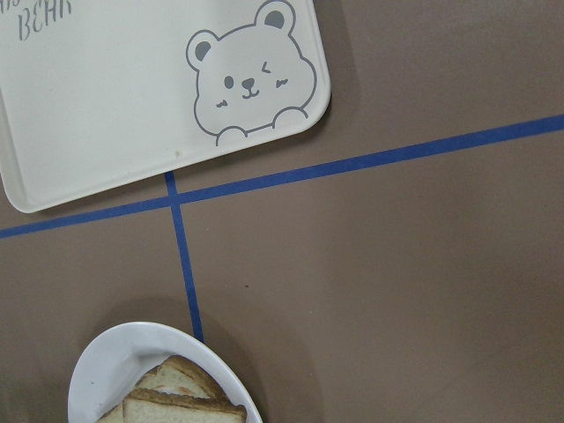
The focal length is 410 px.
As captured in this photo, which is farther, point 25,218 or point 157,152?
point 25,218

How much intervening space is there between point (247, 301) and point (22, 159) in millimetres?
300

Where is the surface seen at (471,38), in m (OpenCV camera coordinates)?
(0.131, -0.119, 0.283)

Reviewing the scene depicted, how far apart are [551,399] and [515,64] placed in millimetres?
235

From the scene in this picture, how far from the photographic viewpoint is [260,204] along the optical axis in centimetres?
35.1

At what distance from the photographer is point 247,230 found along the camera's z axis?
1.174 ft

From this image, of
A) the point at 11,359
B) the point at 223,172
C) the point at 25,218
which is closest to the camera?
the point at 223,172

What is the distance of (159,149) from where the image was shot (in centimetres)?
38.0

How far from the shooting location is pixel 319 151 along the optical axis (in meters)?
0.328

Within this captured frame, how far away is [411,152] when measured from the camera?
30.4 centimetres

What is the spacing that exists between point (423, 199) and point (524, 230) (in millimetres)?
70

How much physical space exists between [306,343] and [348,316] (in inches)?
1.80

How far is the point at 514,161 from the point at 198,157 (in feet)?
0.813

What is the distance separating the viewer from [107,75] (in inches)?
15.49

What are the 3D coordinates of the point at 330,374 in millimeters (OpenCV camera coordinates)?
(39, 138, 343)

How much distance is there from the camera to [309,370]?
349 mm

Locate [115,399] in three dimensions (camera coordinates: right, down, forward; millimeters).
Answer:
(-172, 194, 416)

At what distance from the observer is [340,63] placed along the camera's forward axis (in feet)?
1.036

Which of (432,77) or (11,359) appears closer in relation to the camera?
(432,77)

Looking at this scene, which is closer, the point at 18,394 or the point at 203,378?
the point at 203,378

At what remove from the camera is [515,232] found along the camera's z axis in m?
0.284

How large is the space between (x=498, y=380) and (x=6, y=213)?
0.516 metres

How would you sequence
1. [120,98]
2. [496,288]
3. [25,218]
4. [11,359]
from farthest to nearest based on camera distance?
[11,359] > [25,218] > [120,98] > [496,288]
